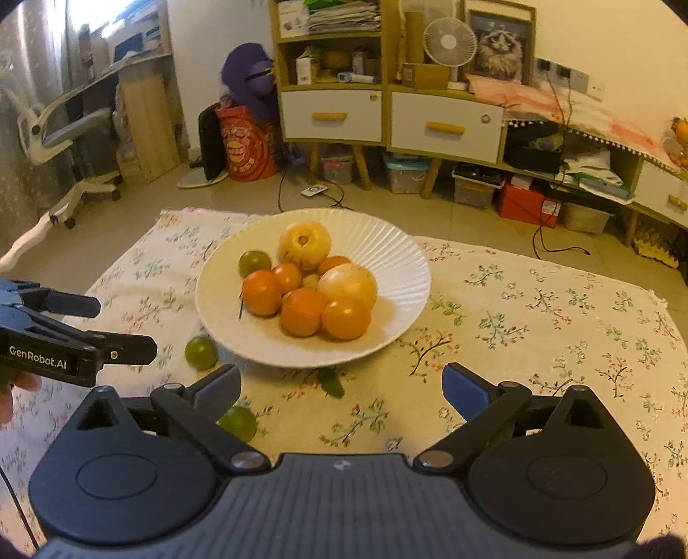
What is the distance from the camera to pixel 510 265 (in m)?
0.333

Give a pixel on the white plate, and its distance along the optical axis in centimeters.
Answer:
(399, 258), 30.2 centimeters

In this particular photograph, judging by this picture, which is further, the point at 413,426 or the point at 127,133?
the point at 127,133

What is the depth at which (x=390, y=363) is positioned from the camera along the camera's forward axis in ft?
0.810

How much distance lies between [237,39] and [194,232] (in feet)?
4.183

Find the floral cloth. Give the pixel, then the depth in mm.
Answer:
[537, 327], 263 mm

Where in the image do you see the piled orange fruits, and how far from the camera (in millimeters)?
(303, 317), 236 millimeters

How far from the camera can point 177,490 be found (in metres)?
0.040

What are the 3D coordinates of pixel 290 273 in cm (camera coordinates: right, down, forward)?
(-4.6, -1.7, 29.0)

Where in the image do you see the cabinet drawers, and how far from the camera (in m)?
(444, 121), 0.862 m

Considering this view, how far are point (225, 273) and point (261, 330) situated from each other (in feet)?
0.258

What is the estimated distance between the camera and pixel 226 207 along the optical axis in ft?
3.727

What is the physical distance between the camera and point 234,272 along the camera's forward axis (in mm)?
300

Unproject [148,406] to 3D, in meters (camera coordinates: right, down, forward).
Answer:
(-0.053, 0.031, 0.072)

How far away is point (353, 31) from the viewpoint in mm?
739

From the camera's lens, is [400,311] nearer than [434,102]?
Yes

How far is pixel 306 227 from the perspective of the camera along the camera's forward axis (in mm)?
306

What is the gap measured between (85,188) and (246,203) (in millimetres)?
1134

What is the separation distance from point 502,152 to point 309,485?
1083 millimetres

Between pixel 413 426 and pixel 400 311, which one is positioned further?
pixel 400 311

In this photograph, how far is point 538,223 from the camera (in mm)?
962
